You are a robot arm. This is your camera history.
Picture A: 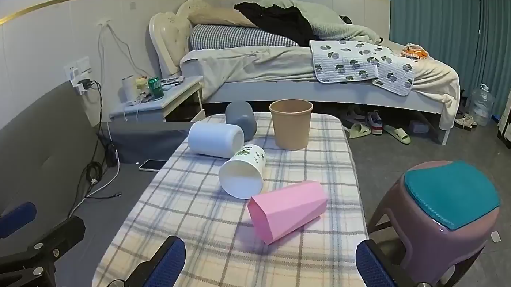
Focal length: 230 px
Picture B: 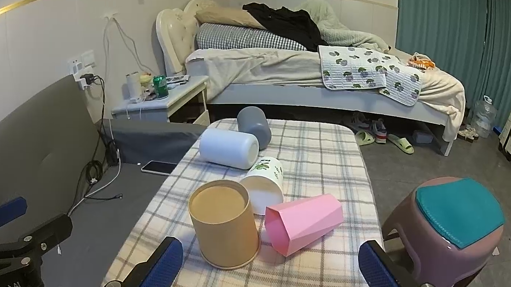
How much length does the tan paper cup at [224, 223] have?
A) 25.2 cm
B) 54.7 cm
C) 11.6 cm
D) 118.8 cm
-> C) 11.6 cm
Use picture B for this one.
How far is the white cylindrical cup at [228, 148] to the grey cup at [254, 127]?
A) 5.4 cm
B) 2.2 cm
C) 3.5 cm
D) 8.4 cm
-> D) 8.4 cm
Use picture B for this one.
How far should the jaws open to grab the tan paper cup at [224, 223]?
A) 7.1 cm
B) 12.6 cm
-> A) 7.1 cm
